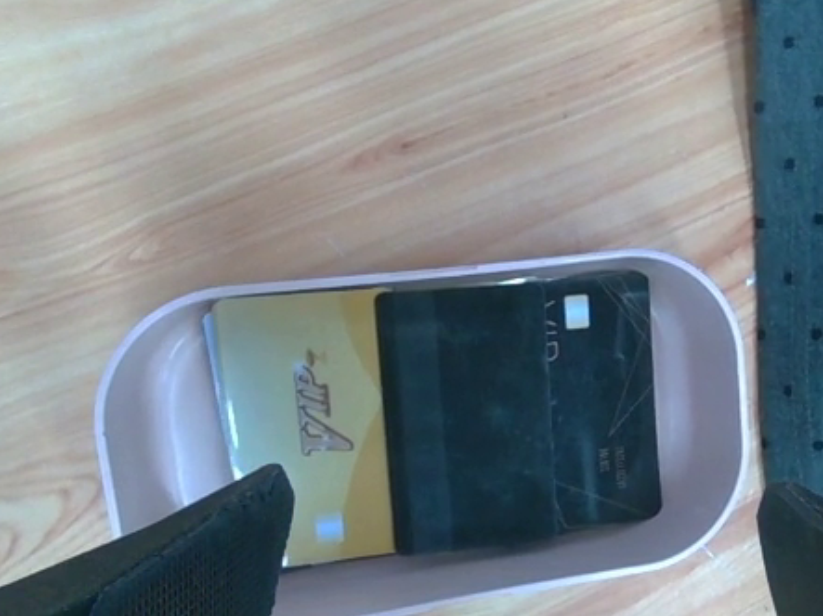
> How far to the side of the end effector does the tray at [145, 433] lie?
left: 11.9 cm
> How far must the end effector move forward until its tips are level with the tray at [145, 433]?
roughly 6.3 cm
